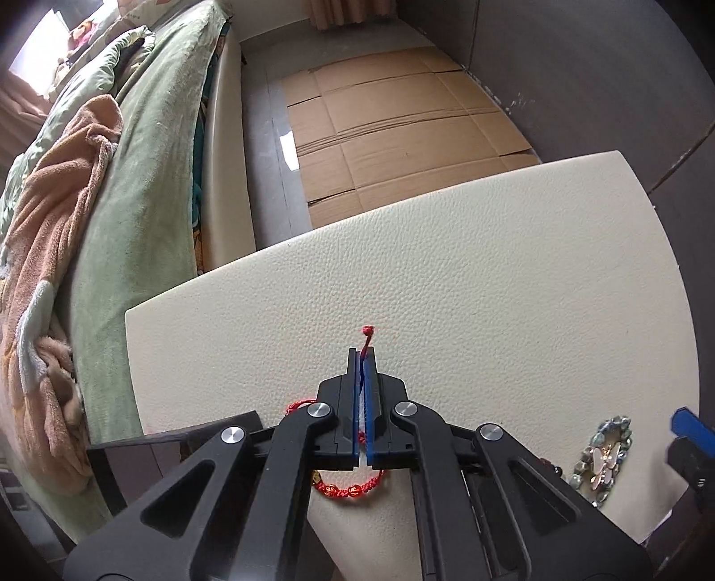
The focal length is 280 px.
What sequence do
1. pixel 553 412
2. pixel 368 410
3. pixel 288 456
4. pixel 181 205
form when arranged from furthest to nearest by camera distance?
pixel 181 205, pixel 553 412, pixel 368 410, pixel 288 456

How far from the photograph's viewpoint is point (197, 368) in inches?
5.65

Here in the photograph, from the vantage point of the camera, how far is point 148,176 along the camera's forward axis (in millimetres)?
233

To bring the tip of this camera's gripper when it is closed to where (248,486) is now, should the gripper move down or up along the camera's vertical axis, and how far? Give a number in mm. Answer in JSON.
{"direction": "down", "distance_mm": 22}

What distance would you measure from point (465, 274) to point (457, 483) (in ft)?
0.360

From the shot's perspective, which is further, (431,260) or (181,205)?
(181,205)

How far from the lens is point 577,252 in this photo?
0.429 ft

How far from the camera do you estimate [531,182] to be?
14.6 cm

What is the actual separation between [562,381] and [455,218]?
114 millimetres

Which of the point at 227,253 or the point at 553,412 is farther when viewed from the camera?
the point at 227,253

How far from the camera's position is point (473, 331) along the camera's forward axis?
0.430ft

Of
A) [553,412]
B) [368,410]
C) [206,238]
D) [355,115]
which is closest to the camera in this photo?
[368,410]

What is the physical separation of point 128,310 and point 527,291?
0.911 ft

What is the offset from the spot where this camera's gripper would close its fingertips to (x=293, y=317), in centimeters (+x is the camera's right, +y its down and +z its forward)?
(-3.4, -1.8, 1.4)

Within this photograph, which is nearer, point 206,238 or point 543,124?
point 206,238

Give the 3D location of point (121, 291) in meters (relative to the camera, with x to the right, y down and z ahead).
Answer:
(-0.212, 0.004, 0.179)

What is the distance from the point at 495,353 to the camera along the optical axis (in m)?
0.127

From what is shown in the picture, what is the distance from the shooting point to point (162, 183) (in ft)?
0.839

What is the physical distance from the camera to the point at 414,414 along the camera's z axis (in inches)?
3.04

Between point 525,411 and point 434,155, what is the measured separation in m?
0.715

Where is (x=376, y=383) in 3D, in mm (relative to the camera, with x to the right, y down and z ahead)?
(7, 35, 95)

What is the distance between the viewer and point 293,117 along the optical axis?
2.572ft

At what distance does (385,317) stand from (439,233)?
0.055 meters

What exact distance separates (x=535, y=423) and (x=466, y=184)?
0.145 metres

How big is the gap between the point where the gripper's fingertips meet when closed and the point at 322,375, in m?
0.021

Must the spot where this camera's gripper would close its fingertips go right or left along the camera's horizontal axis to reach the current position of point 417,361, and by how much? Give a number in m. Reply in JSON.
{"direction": "right", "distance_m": 0.030}

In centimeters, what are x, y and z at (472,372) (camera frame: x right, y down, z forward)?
(5.8, 4.4, 12.6)
